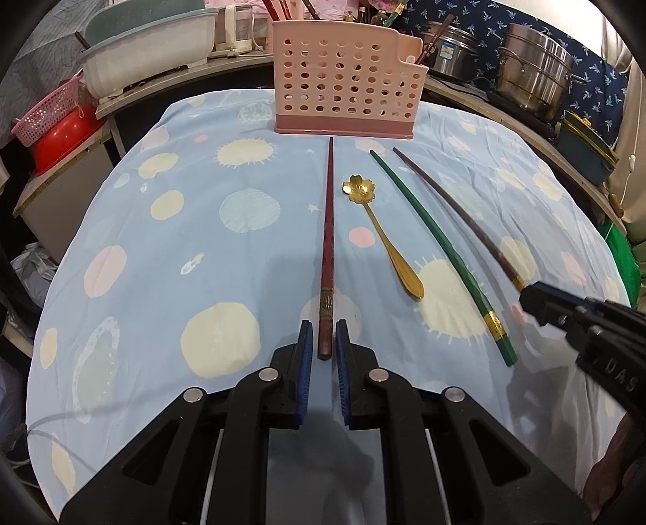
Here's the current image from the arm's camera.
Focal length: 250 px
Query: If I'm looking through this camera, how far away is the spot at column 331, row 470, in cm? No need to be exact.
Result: Somewhere near 8 centimeters.
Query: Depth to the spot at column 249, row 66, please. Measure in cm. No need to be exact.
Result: Somewhere near 50 centimeters.
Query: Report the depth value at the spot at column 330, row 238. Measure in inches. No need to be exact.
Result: I'd say 7 inches.
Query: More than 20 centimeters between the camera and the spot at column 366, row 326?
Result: no
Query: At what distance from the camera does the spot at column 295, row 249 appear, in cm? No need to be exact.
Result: Depth: 16 centimeters.
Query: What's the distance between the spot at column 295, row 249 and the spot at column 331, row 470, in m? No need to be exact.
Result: Best guess: 0.13 meters.
